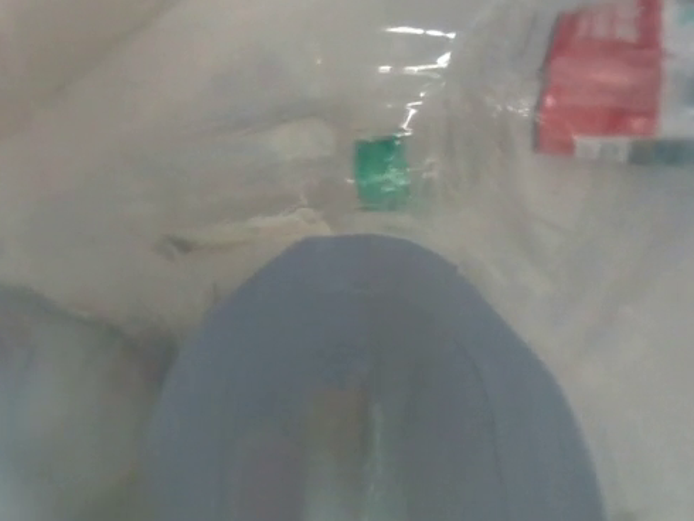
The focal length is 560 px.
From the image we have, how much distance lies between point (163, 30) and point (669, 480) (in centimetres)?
46.8

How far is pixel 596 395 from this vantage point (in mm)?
258

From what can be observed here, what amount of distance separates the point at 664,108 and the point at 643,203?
0.151ft

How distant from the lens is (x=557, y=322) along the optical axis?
0.273 metres

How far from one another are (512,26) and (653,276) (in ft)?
0.547

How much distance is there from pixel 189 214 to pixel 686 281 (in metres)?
0.265

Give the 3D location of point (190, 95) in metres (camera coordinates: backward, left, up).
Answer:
(-0.428, 0.121, 0.128)

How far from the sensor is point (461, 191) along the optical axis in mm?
313

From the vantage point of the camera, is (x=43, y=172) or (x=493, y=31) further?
(x=43, y=172)

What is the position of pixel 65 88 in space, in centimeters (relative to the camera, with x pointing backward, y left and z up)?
(-50.1, 25.6, 15.7)

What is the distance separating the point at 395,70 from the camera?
353 mm

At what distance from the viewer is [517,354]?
283 mm

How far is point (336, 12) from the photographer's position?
0.388 m

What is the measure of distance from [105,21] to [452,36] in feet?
1.089

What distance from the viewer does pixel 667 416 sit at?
0.244m

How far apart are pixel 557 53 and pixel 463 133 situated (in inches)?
2.87

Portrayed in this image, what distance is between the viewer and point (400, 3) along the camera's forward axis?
0.366 m

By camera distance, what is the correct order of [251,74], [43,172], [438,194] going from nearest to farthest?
[438,194] < [251,74] < [43,172]

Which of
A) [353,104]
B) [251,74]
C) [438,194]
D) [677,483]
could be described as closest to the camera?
[677,483]

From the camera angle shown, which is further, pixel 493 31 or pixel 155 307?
pixel 155 307

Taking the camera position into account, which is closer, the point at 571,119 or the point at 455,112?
the point at 571,119

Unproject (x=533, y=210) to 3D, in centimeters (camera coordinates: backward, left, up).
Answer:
(-29.2, -9.8, 2.6)

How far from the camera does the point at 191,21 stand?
45.1 centimetres
